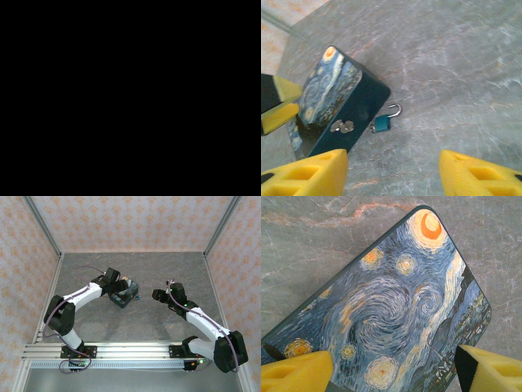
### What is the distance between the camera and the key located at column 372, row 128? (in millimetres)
It's about 270 mm away.

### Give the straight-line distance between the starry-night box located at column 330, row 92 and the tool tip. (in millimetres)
It measures 184 mm.

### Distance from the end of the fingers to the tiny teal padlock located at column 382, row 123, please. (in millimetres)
161 mm.

